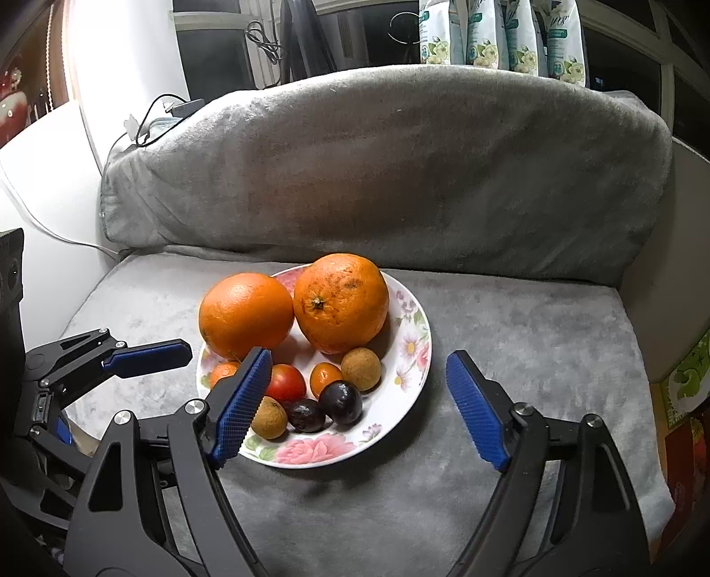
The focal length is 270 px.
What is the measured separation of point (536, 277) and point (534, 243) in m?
0.039

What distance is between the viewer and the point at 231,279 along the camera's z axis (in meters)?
0.181

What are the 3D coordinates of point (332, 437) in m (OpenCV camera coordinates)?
(-0.014, 0.093, 0.142)

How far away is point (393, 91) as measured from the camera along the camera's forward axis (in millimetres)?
169

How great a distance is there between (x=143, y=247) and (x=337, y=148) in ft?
1.441

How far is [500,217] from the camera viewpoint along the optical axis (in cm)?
20.9

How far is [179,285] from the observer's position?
1.043 ft

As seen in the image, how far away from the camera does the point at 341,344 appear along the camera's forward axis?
180 millimetres

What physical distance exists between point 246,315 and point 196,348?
0.400 ft

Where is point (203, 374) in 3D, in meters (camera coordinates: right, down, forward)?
(-0.117, 0.072, 0.176)

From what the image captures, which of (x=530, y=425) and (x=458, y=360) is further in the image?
(x=458, y=360)

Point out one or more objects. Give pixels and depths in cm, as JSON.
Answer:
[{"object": "grey blanket", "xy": [400, 178], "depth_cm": 21.4}, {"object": "kumquat", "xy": [324, 377], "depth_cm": 17.1}, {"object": "floral plate", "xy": [413, 337], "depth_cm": 18.3}]

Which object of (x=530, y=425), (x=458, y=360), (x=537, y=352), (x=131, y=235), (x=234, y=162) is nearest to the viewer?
(x=530, y=425)

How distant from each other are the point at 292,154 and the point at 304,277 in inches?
4.47

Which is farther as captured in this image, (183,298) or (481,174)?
(183,298)

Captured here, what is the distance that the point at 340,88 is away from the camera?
178 mm

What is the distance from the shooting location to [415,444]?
14.7 cm

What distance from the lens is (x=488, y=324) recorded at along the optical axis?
0.206 m
